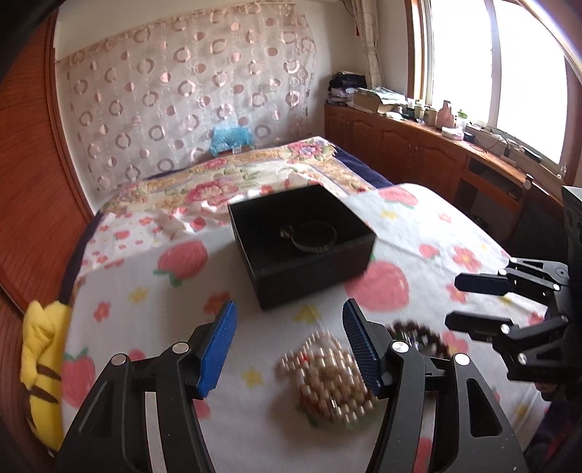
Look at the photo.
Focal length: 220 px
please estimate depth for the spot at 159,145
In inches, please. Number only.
61.3

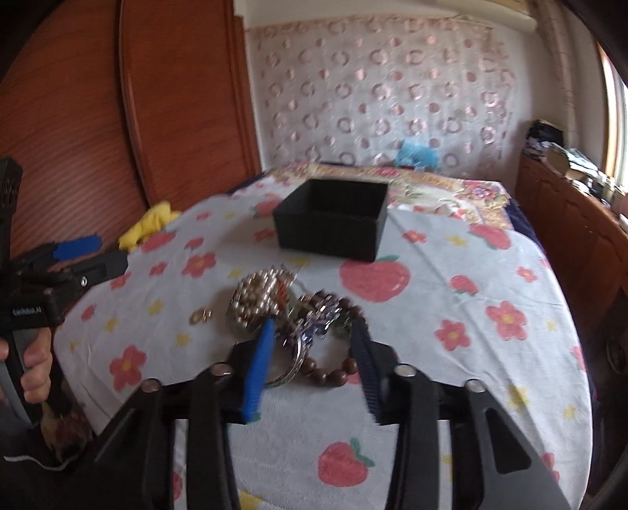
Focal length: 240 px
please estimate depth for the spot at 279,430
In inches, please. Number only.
5.5

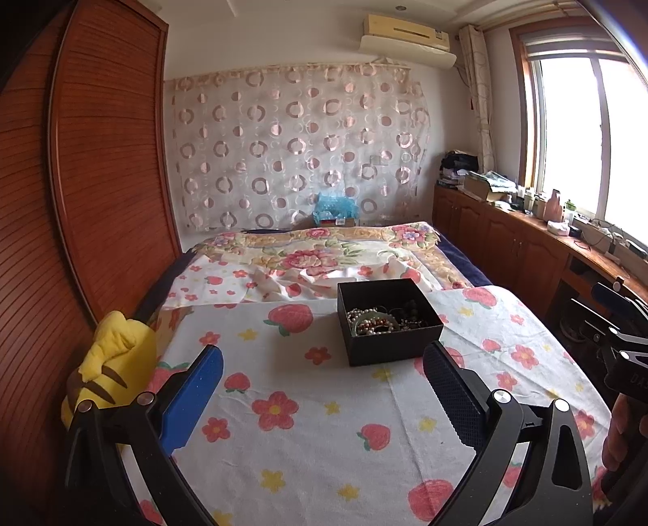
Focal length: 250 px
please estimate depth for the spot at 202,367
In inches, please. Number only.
3.5

